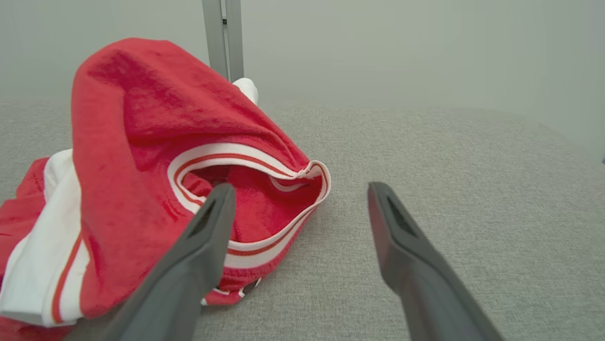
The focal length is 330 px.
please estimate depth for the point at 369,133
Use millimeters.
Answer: 389 millimeters
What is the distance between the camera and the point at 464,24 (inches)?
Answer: 27.2 inches
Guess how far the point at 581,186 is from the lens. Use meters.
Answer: 0.331 meters
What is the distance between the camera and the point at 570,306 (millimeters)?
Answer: 217 millimeters
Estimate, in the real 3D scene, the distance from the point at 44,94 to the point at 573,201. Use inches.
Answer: 40.4 inches
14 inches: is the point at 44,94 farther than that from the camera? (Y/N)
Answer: Y
